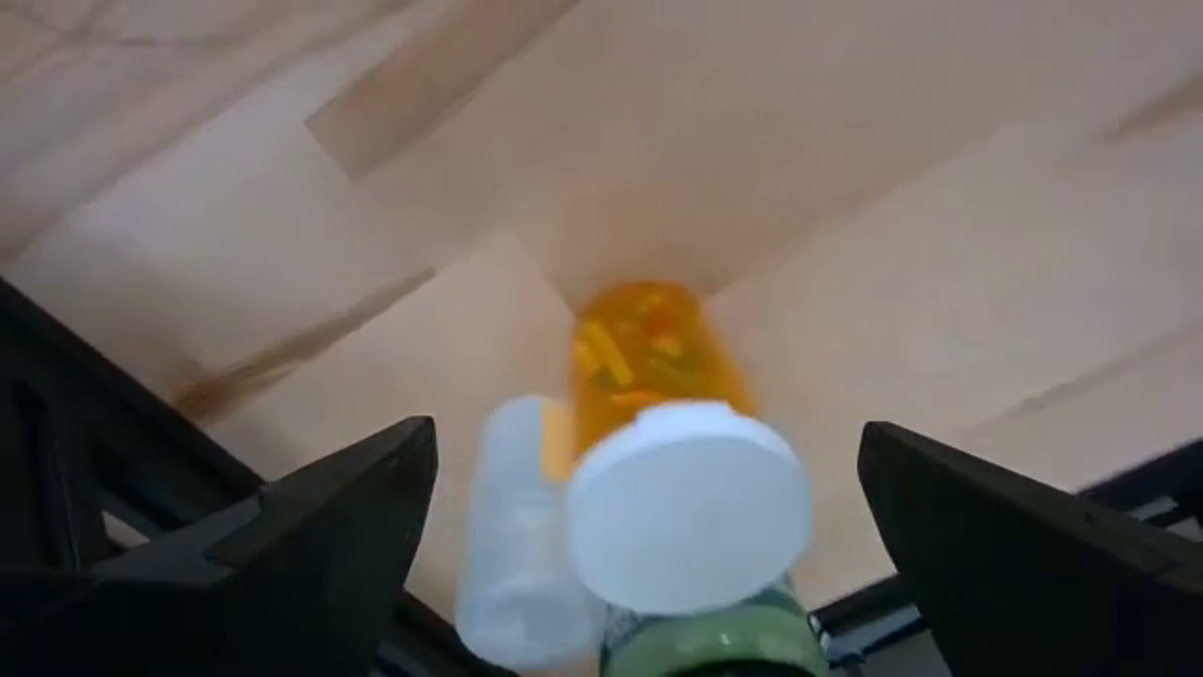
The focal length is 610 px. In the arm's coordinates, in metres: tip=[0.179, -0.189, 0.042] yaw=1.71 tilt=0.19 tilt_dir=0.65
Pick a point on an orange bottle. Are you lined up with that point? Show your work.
Orange bottle: at (641, 367)
Spot straight below the gripper: (661, 449)
Error right in the image: about 0.002 m
Error up in the image: about -0.003 m
Image right, in the arm's axes = (cos(yaw), sin(yaw)) = (cos(1.71), sin(1.71)) = (-0.139, 0.990)
Image up, in the arm's axes = (-sin(yaw), cos(yaw)) = (-0.990, -0.139)
Move = error right * image right + error up * image up = 0.002 * (-0.139, 0.990) + (-0.003) * (-0.990, -0.139) = (0.003, 0.002) m
Goal = tip + move = (0.179, -0.189) + (0.003, 0.002) = (0.182, -0.187) m
Distance to move = sqrt(0.003^2 + 0.002^2) = 0.004 m
Lined up (within 0.02 m)? 0.004 < 0.02, so yes
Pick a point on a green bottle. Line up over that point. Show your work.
Green bottle: at (715, 638)
Spot straight below the gripper: (661, 449)
Error right in the image: about 0.015 m
Error up in the image: about -0.055 m
Image right, in the arm's axes = (cos(yaw), sin(yaw)) = (cos(1.71), sin(1.71)) = (-0.139, 0.990)
Image up, in the arm's axes = (-sin(yaw), cos(yaw)) = (-0.990, -0.139)
Move = error right * image right + error up * image up = 0.015 * (-0.139, 0.990) + (-0.055) * (-0.990, -0.139) = (0.052, 0.022) m
Goal = tip + move = (0.179, -0.189) + (0.052, 0.022) = (0.231, -0.167) m
Distance to move = sqrt(0.052^2 + 0.022^2) = 0.056 m
Lined up before the move (within 0.02 m)? 0.056 >= 0.02, so no
